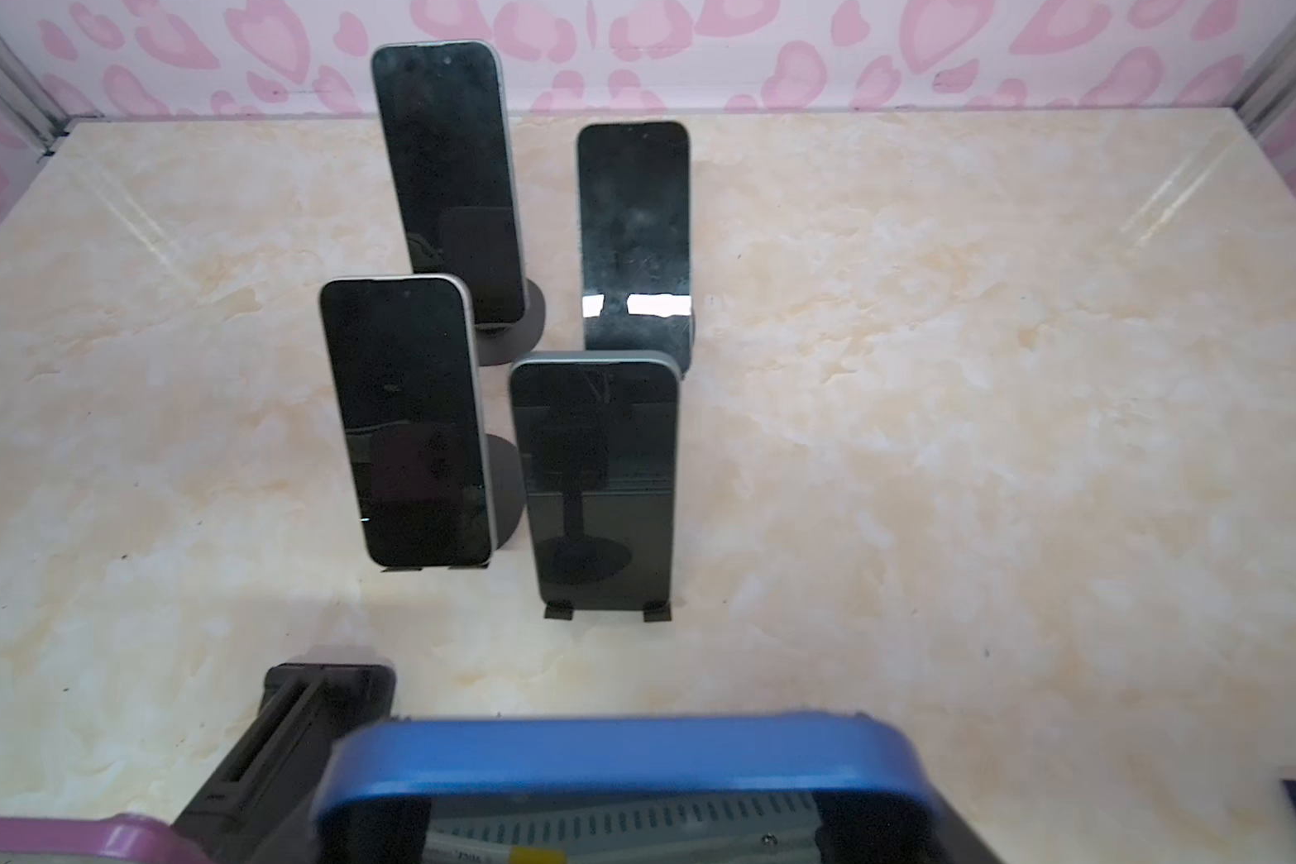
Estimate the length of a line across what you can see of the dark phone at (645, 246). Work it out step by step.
Real size ≈ 6.7 cm
Edge pixels: (581, 248), (689, 246)
Size in pixels = sqrt((689 - 581)^2 + (248 - 246)^2) = 108 px
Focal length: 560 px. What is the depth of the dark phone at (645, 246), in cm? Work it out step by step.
Depth = focal length * real size / size in pixels = 560 * 6.7 / 108 = 34.7 cm
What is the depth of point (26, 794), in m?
0.30
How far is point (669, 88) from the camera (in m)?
0.54
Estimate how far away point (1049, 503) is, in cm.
33.8
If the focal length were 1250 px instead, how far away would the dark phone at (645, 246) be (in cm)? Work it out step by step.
Depth = focal length * real size / size in pixels = 1250 * 6.7 / 108 = 77.5 cm
